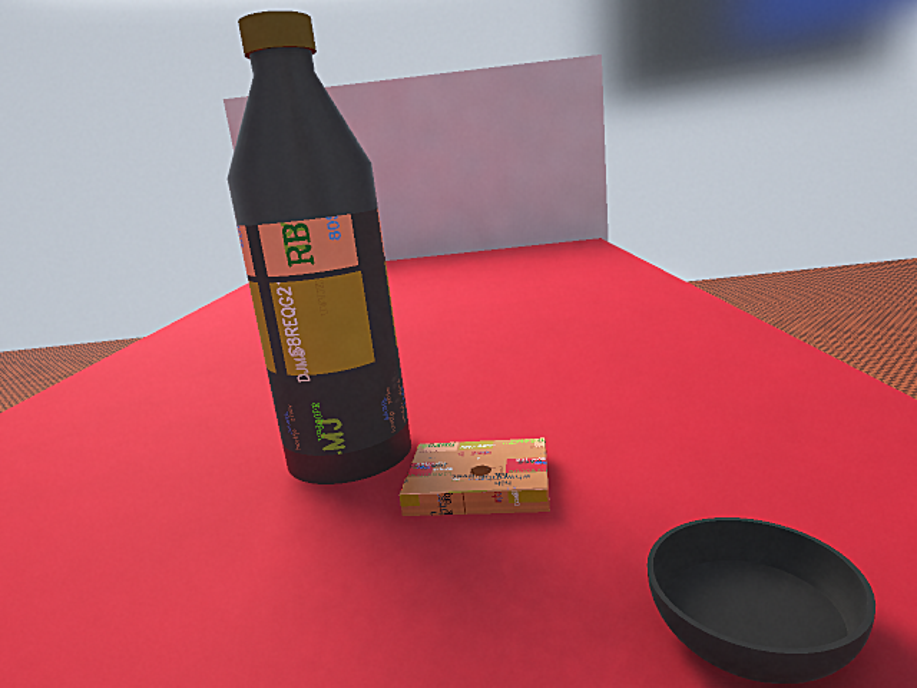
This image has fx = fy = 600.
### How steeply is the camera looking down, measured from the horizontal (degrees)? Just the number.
16

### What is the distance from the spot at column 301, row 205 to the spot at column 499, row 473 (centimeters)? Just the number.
14

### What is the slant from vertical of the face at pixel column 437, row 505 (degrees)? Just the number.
0

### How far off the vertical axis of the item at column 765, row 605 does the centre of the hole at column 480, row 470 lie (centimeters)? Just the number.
11

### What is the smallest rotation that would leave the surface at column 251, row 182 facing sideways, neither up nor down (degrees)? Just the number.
0

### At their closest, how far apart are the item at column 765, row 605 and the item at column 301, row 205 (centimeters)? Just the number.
14

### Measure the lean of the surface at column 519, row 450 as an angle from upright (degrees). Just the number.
90

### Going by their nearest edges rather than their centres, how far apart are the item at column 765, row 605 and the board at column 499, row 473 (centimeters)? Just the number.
5

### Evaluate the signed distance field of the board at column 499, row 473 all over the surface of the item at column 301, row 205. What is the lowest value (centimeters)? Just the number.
1

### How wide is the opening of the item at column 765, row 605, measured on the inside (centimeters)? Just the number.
5

